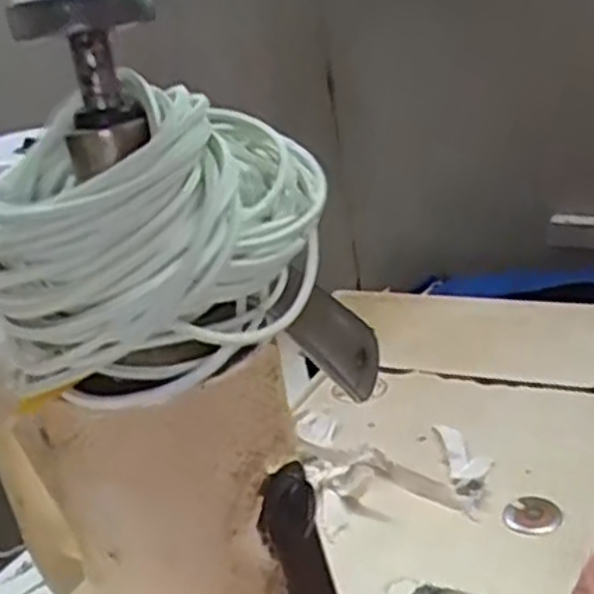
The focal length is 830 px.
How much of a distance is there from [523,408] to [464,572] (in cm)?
12.4

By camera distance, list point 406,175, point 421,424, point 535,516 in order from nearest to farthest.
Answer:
point 535,516 < point 421,424 < point 406,175

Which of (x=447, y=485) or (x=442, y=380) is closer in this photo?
(x=447, y=485)

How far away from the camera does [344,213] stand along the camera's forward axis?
834mm

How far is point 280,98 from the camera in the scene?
2.643 ft

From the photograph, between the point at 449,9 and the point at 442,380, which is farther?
the point at 449,9

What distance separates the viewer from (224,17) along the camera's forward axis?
2.547ft

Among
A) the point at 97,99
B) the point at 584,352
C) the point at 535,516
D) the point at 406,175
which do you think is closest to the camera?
the point at 97,99

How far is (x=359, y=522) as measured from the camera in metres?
0.364

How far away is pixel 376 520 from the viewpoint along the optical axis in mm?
364

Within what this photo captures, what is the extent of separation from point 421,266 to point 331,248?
0.100 m

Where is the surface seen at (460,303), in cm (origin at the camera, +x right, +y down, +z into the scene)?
(10.9, 0.5, 55.2)

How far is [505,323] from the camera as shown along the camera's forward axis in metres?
0.512

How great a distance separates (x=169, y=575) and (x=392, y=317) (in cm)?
40.0

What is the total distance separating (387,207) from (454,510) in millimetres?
468

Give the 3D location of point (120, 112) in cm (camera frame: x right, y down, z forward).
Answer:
(-3.2, -3.3, 15.2)

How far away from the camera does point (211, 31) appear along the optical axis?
796 millimetres

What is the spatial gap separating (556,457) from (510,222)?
37.0 cm

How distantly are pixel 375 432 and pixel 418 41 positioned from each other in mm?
395

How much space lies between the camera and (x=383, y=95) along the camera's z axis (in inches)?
29.20

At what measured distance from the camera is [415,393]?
1.487ft

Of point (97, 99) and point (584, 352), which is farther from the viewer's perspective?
point (584, 352)

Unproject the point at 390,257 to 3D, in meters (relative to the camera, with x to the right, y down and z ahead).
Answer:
(0.092, -0.039, 0.816)
